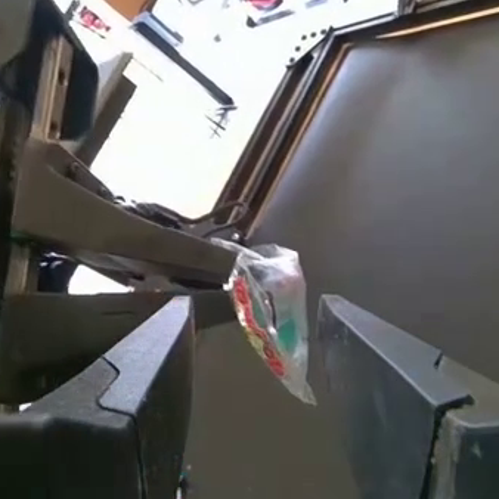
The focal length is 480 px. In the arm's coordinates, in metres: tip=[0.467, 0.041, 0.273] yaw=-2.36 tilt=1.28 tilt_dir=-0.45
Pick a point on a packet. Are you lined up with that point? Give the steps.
Packet: pixel (270, 315)
Spot straight below the gripper: right of the picture
Offset right in the picture: about -0.008 m
Offset up in the picture: about 0.009 m
Picture right, in the arm's axes = (cos(yaw), sin(yaw)) = (cos(-2.36), sin(-2.36)) = (-0.710, -0.704)
Picture up, in the arm's axes = (-sin(yaw), cos(yaw)) = (0.704, -0.710)
Move = offset right * picture right + offset up * picture up = -0.008 * (-0.710, -0.704) + 0.009 * (0.704, -0.710) = (0.012, -0.001) m
New position = tip + move = (0.467, 0.041) + (0.012, -0.001) = (0.479, 0.040) m
Distance to move = sqrt(0.012^2 + (-0.001)^2) = 0.012 m
Lined up (within 0.02 m)? 0.012 < 0.02, so yes
